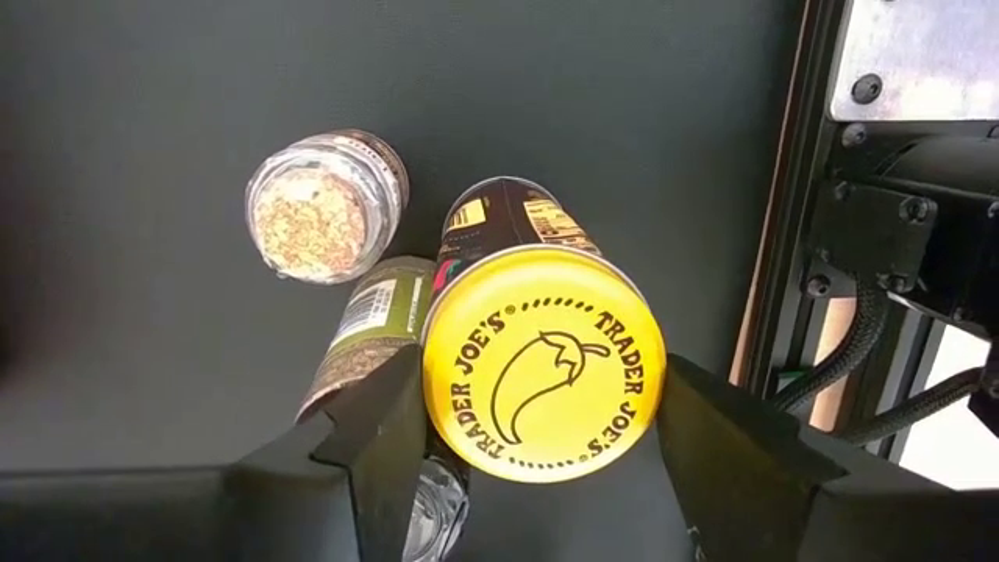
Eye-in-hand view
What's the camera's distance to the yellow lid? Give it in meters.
about 0.097 metres

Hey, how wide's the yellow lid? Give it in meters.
about 0.046 metres

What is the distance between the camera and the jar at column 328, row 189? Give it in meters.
about 0.133 metres

